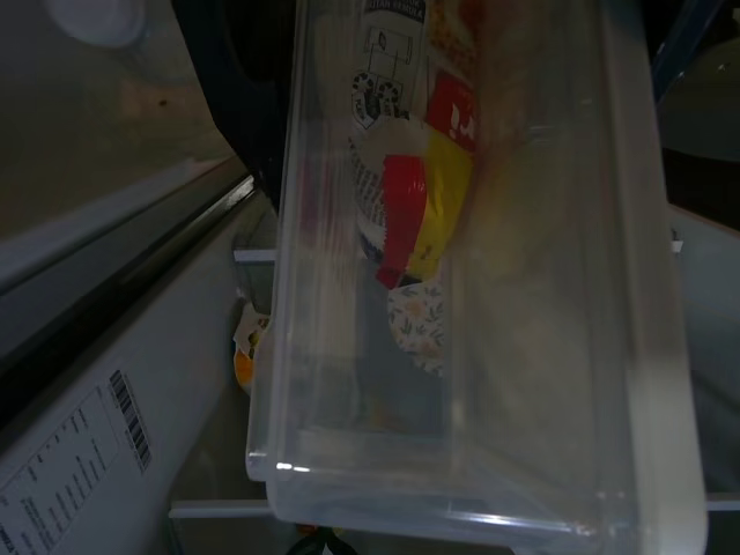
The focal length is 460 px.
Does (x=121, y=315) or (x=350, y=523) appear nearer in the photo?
(x=350, y=523)

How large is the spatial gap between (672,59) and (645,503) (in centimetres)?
6.2

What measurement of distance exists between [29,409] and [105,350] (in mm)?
39

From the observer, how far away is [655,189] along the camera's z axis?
61 mm

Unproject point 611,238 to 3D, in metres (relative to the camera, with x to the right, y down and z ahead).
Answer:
(0.032, -0.006, 0.061)

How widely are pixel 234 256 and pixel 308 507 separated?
0.31 metres

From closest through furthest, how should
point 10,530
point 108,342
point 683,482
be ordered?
1. point 683,482
2. point 10,530
3. point 108,342

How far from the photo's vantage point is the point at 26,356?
0.16 m

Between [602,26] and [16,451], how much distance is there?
19.2 cm

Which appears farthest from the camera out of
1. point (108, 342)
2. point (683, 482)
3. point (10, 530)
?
point (108, 342)

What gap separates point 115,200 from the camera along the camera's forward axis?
213mm

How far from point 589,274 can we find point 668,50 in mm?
35

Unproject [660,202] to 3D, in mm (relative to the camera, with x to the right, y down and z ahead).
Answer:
(38, -11, 60)

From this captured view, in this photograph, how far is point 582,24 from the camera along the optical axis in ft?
0.22

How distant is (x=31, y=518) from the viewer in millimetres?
150

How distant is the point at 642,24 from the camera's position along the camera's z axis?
62 millimetres

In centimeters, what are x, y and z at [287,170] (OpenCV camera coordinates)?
(-1.2, -1.7, 6.7)

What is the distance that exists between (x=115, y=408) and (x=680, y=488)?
21.0 cm

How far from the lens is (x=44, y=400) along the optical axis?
162 mm

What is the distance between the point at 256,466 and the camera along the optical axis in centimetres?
6.3

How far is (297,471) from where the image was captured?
2.47 inches

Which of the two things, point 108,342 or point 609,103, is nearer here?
point 609,103
